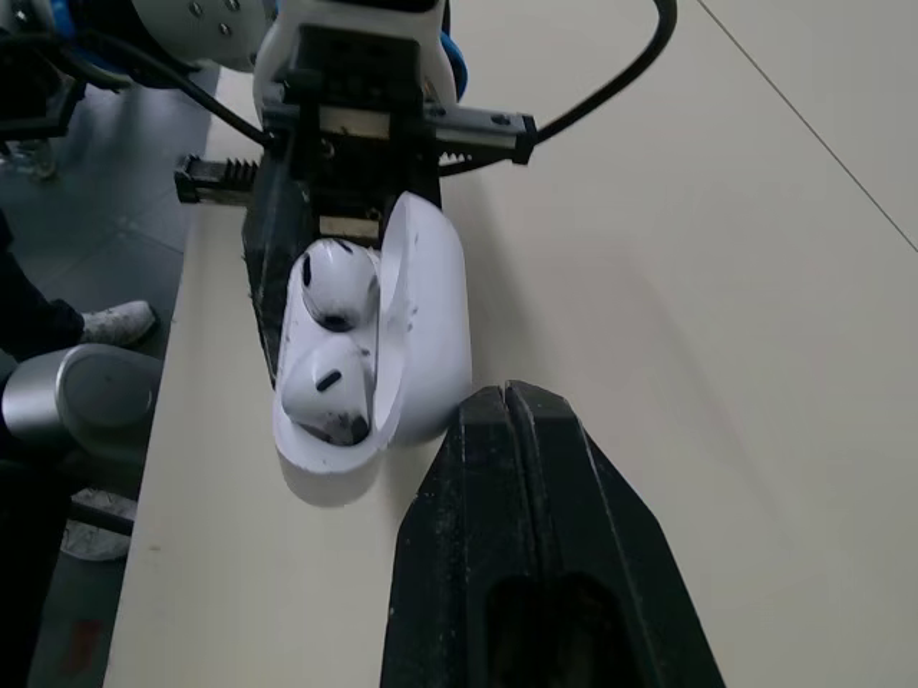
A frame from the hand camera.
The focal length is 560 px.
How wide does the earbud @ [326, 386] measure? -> 14 mm.
